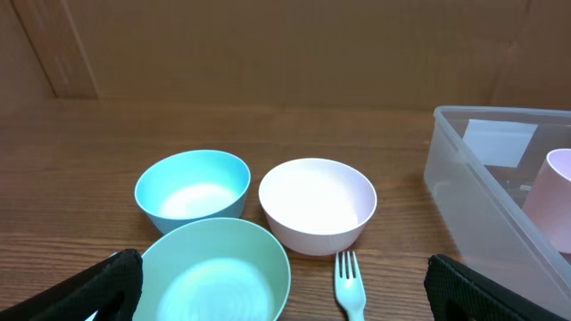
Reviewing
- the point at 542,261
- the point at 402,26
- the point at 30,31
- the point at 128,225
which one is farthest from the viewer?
the point at 30,31

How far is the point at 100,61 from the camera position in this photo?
1.867 feet

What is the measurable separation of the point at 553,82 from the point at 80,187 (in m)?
0.814

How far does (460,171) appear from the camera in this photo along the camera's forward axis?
0.923 feet

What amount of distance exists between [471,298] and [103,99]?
0.716 meters

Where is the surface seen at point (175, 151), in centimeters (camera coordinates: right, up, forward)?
(-17.2, 1.6, 44.8)

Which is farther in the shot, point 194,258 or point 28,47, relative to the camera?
point 28,47

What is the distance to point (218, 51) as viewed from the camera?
1.788 feet

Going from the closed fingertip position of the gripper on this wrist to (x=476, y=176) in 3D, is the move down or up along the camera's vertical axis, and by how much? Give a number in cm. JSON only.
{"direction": "up", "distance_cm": 2.1}

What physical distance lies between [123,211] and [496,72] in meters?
0.661

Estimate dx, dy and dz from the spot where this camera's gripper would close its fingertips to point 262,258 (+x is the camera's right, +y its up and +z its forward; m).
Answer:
(-0.020, -0.050, 0.156)

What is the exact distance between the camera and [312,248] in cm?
26.3

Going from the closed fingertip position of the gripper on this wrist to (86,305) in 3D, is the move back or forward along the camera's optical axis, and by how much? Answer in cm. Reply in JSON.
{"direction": "back", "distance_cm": 2.6}

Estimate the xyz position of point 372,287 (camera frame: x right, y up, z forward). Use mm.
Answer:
(77, -112, 257)

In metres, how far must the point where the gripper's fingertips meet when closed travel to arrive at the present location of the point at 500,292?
0.058

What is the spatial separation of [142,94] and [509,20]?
2.300ft

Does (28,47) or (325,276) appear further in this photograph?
(28,47)

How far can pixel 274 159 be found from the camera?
1.416 feet

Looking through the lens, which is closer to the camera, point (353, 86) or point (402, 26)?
point (402, 26)

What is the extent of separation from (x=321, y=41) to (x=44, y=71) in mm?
569

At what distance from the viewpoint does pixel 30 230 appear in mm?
309

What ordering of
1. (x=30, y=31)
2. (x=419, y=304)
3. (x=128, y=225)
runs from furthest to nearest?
1. (x=30, y=31)
2. (x=128, y=225)
3. (x=419, y=304)

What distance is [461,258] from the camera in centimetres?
28.5

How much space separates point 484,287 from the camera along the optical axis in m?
0.070

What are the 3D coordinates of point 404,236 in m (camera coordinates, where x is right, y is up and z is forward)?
(0.126, -0.080, 0.307)

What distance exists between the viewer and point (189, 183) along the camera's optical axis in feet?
1.186

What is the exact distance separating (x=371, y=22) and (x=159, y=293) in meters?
0.510
